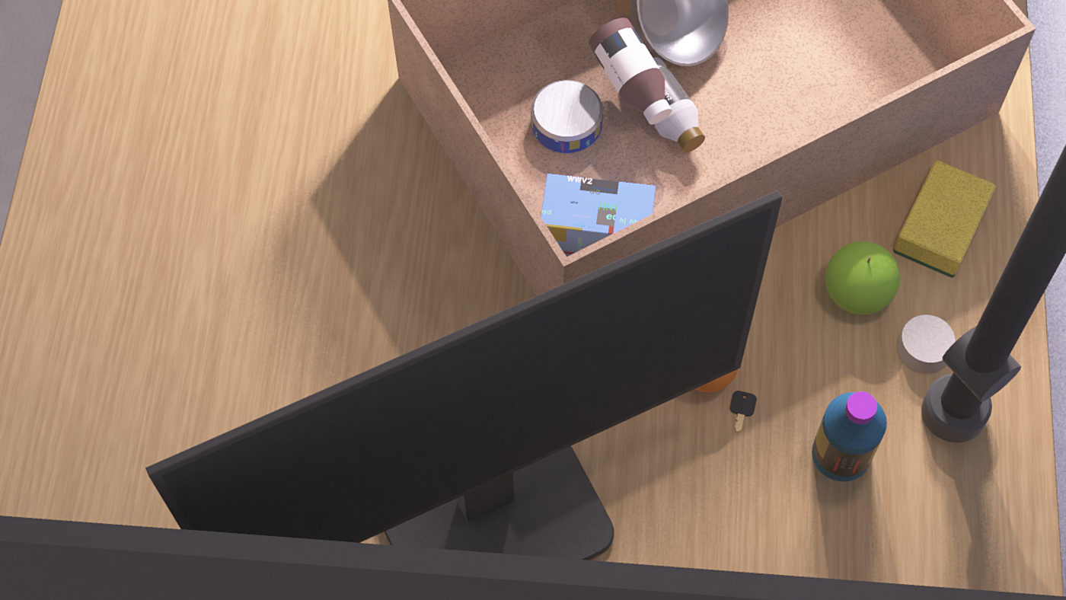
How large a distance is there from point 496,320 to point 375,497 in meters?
0.28

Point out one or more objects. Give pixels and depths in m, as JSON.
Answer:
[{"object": "monitor", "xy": [489, 411], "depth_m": 1.503}, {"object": "cap", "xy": [925, 343], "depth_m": 1.831}]

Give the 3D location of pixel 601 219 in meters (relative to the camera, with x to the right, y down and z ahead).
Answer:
(0.076, -0.089, 1.848)

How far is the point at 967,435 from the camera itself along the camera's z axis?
1.79 m

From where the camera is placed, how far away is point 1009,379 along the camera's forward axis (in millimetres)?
1702

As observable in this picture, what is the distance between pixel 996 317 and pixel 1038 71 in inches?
51.69

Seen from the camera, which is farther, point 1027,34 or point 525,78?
point 525,78

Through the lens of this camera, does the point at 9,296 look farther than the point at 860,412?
Yes

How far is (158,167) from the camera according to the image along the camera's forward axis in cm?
197.2

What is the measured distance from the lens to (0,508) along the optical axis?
178.3 centimetres

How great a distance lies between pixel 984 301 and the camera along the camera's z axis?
188.3cm

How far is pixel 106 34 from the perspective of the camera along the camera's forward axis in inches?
81.02

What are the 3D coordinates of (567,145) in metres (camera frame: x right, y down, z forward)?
(0.040, -0.181, 1.950)

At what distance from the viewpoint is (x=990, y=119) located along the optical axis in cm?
199.1

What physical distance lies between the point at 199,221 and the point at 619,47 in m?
0.53

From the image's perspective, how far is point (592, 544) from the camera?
1.75m

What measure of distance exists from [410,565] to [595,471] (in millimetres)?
554

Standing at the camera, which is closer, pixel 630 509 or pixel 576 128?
pixel 630 509
